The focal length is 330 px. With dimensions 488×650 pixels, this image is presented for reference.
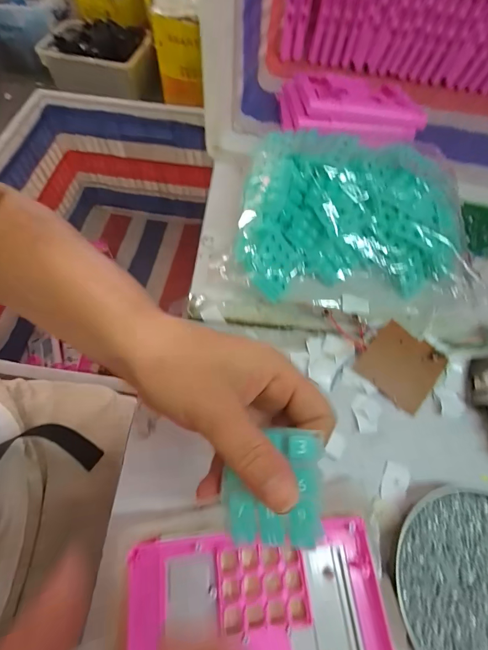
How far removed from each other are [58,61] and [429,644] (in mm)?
2200

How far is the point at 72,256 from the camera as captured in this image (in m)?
0.240

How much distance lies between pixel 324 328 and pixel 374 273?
8.6cm

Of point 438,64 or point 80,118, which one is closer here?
point 438,64

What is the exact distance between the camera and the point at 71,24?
157.1 centimetres

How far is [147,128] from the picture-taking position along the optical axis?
3.306 feet

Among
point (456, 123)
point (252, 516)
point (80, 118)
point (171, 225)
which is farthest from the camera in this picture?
point (171, 225)

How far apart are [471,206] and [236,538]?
476 millimetres

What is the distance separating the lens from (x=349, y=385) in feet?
1.085

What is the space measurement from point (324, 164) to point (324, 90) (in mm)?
245

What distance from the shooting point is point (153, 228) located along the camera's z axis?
1.330 meters

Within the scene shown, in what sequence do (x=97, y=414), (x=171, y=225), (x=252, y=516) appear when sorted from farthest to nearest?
1. (x=171, y=225)
2. (x=97, y=414)
3. (x=252, y=516)

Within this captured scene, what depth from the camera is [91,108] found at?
0.971 meters

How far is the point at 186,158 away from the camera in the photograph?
3.557 feet

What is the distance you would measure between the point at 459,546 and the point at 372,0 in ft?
2.383

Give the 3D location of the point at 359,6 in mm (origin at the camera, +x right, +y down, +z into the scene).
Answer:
(181, -500, 523)

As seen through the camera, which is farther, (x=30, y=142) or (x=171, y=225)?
(x=171, y=225)

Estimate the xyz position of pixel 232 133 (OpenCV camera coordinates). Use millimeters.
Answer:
(-17, -270, 471)

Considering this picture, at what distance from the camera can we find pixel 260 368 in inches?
7.01

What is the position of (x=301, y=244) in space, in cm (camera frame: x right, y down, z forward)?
(6.3, -8.8, 36.7)

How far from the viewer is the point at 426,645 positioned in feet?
0.748

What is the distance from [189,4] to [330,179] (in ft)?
4.958

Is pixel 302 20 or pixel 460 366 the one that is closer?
pixel 460 366
